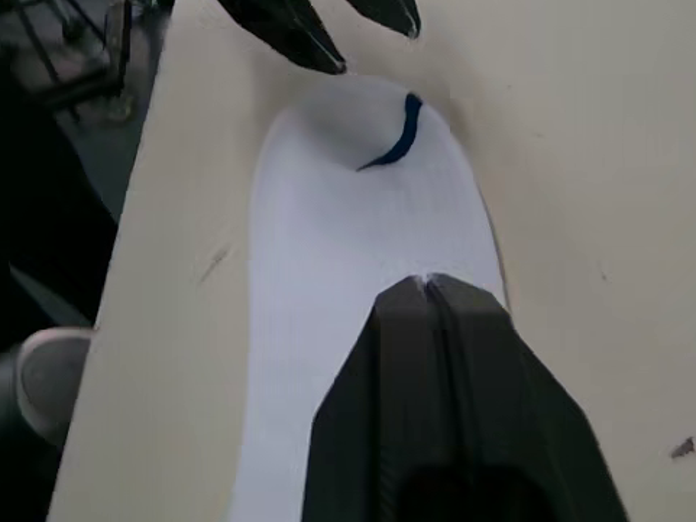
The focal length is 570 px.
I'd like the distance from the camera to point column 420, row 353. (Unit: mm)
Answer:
Approximately 69 millimetres.
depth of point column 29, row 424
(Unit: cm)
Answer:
Approximately 32.2 centimetres.
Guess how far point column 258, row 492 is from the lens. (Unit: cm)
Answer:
Approximately 15.8 centimetres.
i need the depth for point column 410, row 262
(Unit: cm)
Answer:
Approximately 18.7 centimetres.
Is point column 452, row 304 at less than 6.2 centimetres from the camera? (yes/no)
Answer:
No.
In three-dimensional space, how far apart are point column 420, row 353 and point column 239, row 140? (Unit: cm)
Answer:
Approximately 20.5 centimetres.
